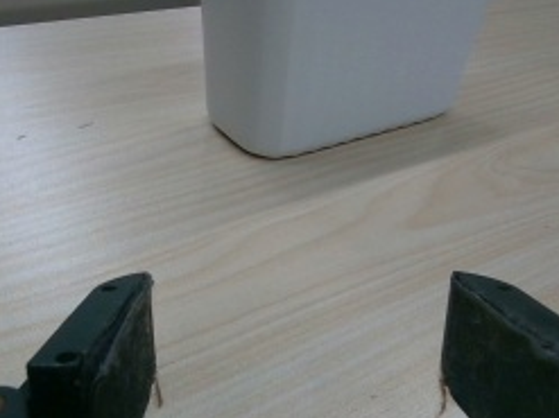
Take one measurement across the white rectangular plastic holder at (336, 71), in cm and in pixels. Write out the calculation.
Real span ≈ 14.2 cm
Opposite edges: (207, 77), (460, 77)
Span in the image = 460 - 207 = 253 px
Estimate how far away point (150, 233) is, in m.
0.198
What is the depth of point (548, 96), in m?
0.331
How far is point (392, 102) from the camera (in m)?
0.259
